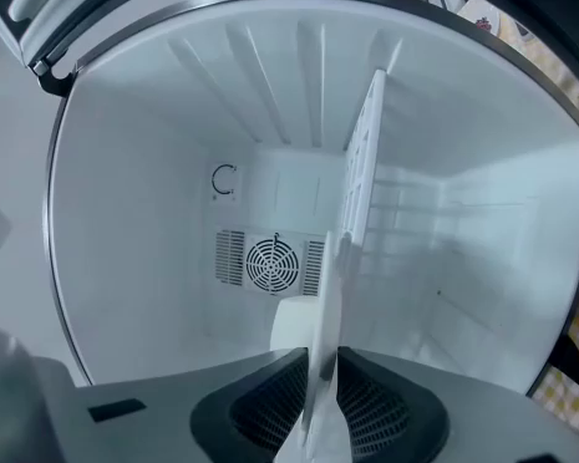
the point at (456, 268) further than 80 mm from cam
Answer: yes
Tell me how far into the scene the point at (369, 161) sits, measured from the camera. Report lengths in mm.
Answer: 96 mm
how far away is the point at (470, 225) from the camera in this shot
Report lengths in mm.
Answer: 173 mm
How far is the point at (356, 209) from where the picture was taken, in mm?
Answer: 101 mm
I want to know how far the point at (240, 110) is from the camera. Report lengths in mm.
Answer: 173 mm
Range to the point at (285, 85), in mm?
Answer: 129 mm
What is the depth value of the point at (151, 285), in mm?
Answer: 211 mm
